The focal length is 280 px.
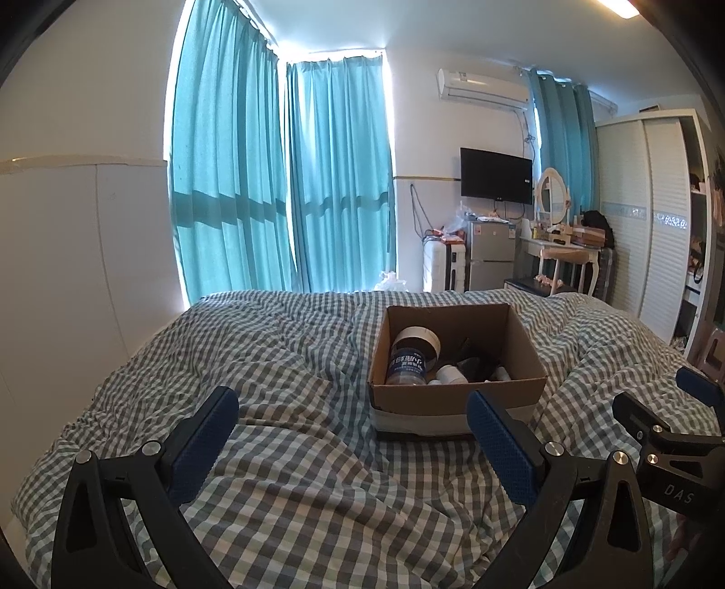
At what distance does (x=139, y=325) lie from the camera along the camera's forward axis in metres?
0.645

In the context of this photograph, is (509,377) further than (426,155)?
No

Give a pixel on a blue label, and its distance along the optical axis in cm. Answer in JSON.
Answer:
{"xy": [408, 363], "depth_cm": 39.8}

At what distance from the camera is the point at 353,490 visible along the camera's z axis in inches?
8.21

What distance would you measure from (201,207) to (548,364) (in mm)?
1366

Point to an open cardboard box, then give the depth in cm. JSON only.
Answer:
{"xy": [458, 399], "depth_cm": 28.9}

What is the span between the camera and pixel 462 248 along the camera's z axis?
190.6cm

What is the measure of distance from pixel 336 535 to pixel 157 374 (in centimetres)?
47.6

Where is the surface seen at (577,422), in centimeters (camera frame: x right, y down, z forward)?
(28.2, 14.1, 24.2)

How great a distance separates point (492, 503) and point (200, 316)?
2.492ft

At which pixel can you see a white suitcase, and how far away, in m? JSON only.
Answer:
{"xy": [444, 267], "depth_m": 1.968}

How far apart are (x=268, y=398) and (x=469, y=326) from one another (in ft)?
1.102

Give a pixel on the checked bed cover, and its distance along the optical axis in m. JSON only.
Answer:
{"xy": [290, 354], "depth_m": 0.464}

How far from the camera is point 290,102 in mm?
1956

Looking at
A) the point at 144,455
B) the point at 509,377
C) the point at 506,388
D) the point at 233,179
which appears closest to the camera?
the point at 144,455

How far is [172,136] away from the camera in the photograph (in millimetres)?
749

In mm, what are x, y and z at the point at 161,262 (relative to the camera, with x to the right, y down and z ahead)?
(-624, -158, 749)

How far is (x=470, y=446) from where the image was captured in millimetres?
312

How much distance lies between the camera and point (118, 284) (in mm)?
562

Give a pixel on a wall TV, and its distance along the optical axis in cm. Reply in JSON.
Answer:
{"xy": [496, 177], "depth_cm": 197.4}

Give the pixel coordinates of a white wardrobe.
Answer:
[653,218]

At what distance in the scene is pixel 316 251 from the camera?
8.189ft

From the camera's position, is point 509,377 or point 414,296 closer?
point 509,377
